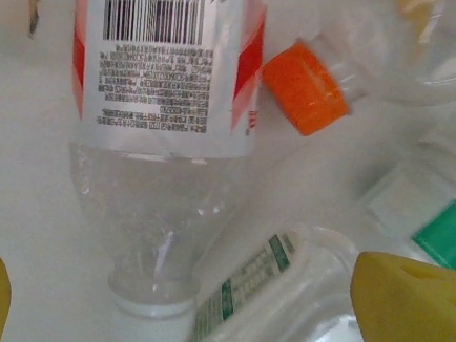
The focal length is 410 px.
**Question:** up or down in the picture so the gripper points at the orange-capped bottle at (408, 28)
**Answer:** up

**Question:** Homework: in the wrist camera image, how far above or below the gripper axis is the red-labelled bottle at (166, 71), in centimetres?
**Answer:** 3.5 centimeters up

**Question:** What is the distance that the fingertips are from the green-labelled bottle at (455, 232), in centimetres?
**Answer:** 9.1 centimeters

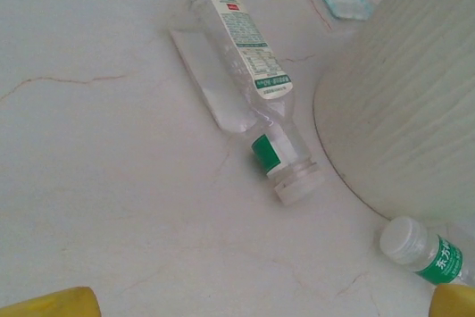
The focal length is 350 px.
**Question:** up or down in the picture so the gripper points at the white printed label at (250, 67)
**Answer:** up

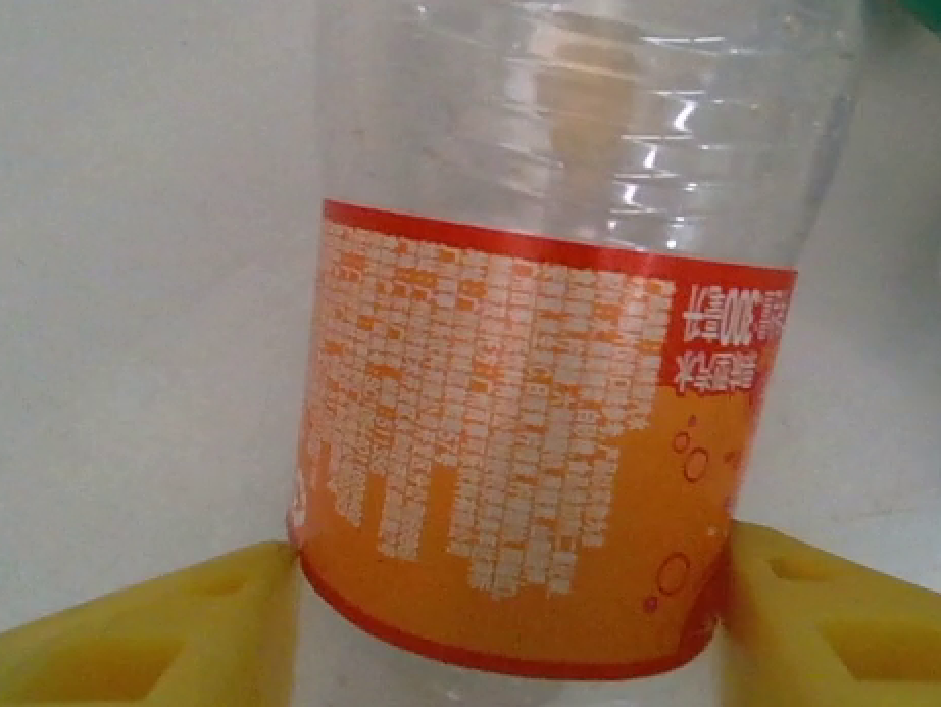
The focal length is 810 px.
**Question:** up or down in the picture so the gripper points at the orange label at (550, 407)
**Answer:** up

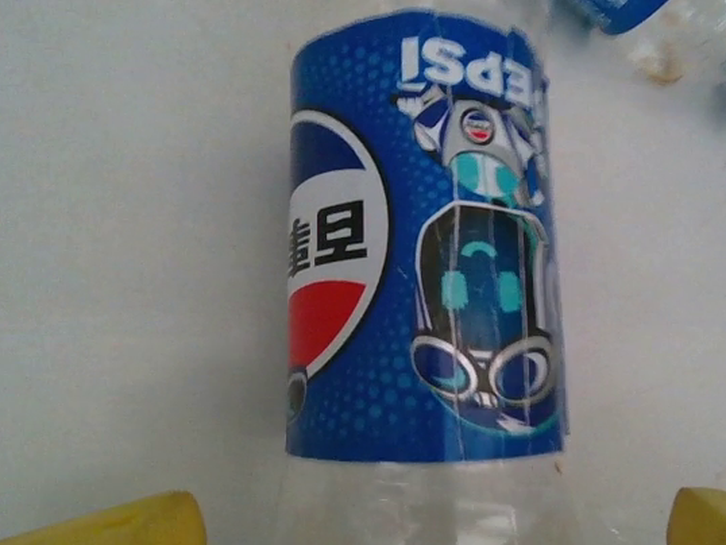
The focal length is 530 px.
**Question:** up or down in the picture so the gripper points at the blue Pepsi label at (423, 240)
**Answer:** up

